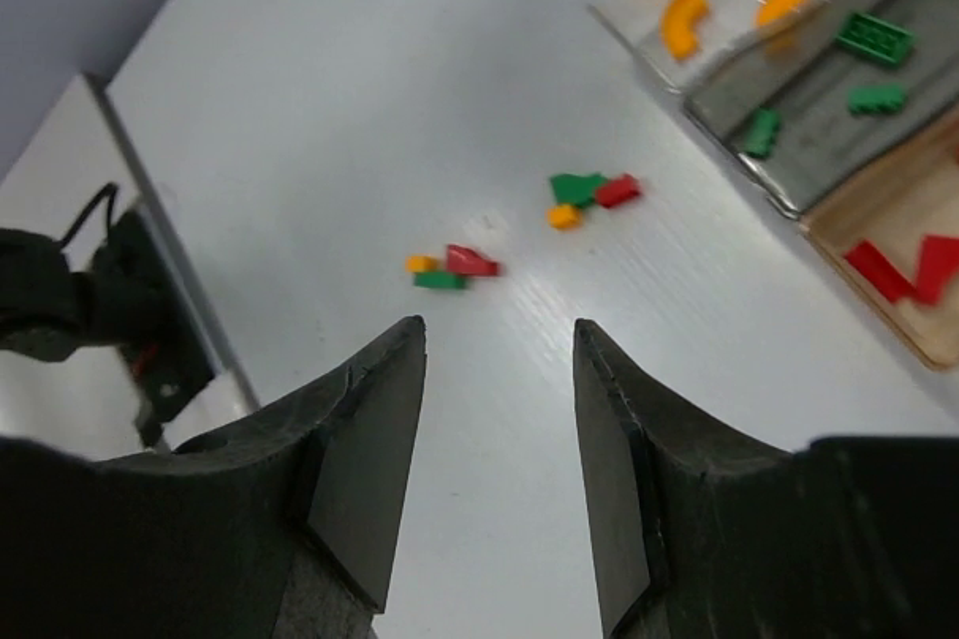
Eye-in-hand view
Fingertips: closer than 60 centimetres to the green brick seen at (x=874, y=38)? Reply YES or NO.
Answer: YES
